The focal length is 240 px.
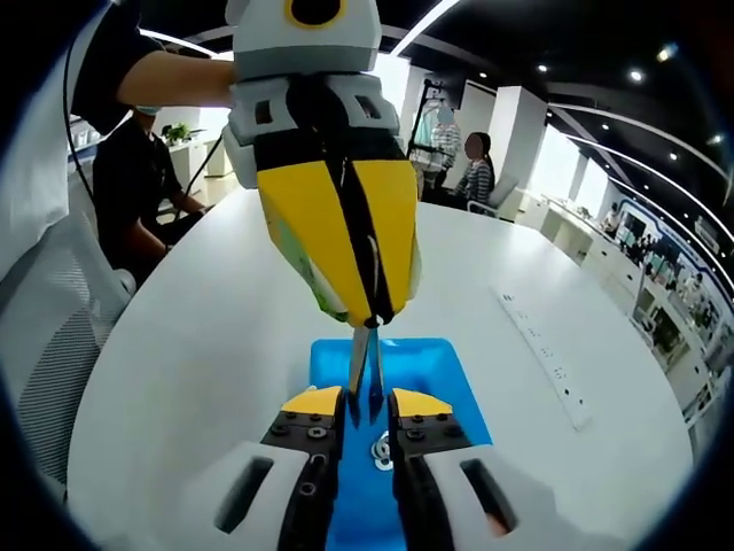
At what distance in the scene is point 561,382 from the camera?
0.768 feet

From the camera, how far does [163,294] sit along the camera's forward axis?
0.242m

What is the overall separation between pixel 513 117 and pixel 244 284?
4.469 m

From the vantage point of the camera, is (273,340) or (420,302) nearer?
(273,340)

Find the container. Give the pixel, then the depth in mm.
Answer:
(435, 370), 210 mm

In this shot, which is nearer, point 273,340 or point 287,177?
point 287,177

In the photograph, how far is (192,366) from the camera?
18.2 cm

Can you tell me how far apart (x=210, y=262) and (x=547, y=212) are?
3.169 metres

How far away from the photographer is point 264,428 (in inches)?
6.23

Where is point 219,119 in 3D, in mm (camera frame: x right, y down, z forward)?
(-2642, -2851, 2987)

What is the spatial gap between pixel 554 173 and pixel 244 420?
581.8cm

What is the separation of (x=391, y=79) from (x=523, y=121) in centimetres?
234.4

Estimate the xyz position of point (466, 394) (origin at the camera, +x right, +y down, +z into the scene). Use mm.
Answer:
(77, 90, 166)

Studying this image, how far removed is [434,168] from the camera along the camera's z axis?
2.029 metres

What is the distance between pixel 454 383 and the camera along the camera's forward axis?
18.2 centimetres

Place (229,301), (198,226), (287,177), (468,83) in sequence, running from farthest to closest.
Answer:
1. (468,83)
2. (198,226)
3. (229,301)
4. (287,177)

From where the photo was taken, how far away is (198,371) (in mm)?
181

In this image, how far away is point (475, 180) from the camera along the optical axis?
185.2 centimetres
